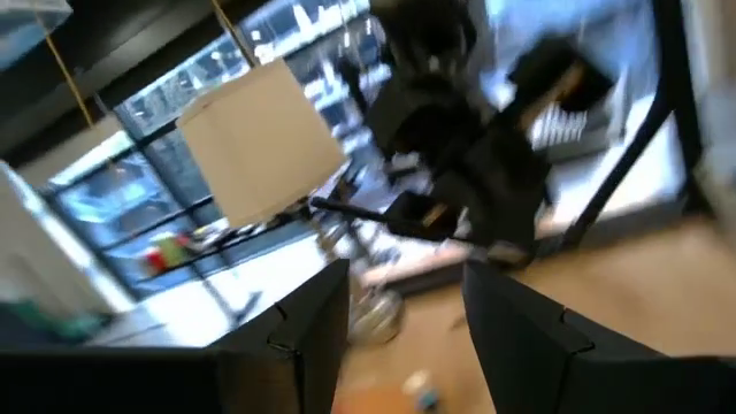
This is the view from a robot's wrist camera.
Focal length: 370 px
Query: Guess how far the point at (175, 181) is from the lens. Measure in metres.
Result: Its depth is about 4.070 metres.
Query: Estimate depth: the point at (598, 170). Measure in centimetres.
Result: Somewhere near 93.6 centimetres.
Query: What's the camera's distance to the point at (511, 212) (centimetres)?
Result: Approximately 23.5 centimetres.
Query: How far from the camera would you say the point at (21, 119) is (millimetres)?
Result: The point at (21, 119) sits about 3648 millimetres away.
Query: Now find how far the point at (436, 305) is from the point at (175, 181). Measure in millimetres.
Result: It comes to 4029 millimetres.
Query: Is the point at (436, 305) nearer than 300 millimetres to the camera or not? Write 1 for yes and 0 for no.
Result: 0
